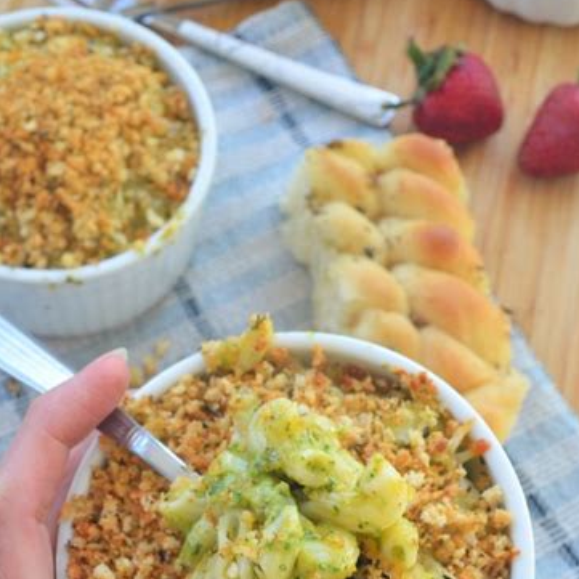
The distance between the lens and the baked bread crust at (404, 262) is 53 cm.
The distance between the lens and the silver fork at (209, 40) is 59 cm.
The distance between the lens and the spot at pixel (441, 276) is 52 cm.
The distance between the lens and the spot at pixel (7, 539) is 43 cm.
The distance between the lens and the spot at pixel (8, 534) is 43 cm.
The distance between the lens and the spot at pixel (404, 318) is 52 cm.
